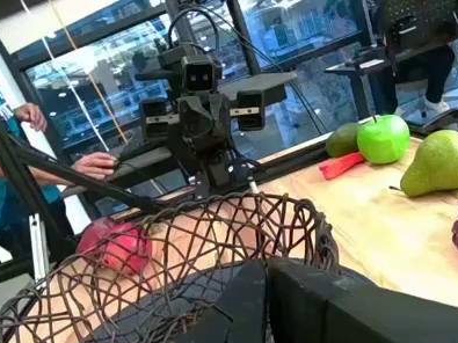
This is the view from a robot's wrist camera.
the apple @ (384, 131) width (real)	8.0 cm
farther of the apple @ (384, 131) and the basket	The apple
